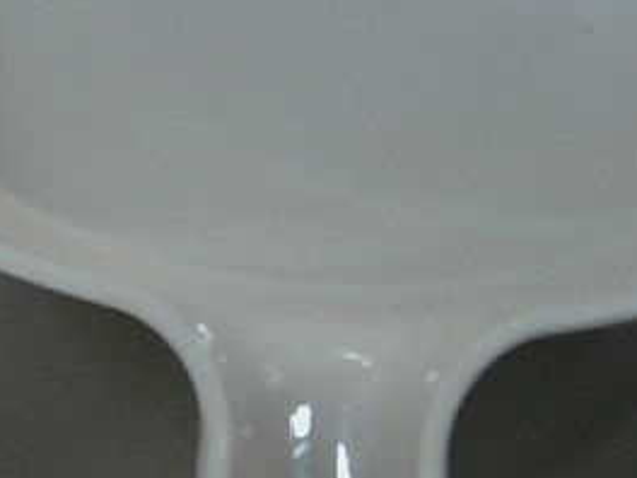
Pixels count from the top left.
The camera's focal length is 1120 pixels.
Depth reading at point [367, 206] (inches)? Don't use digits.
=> eight inches
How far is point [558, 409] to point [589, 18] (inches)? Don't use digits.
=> three inches
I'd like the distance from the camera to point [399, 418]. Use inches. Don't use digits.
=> seven inches
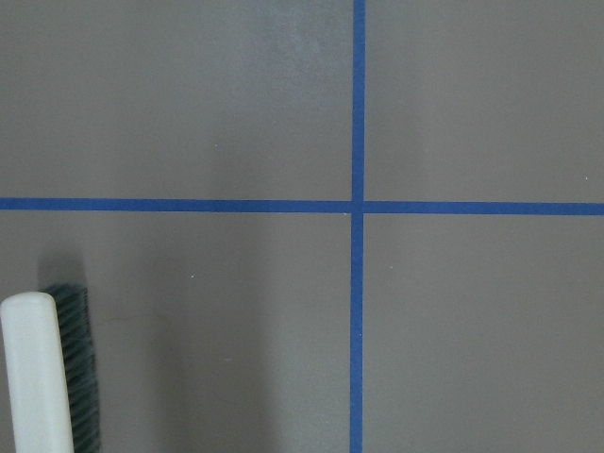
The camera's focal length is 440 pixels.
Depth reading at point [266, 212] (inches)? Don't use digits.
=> fourteen inches
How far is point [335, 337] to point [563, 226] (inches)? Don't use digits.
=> eight inches
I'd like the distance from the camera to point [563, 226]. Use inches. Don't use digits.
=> fourteen inches
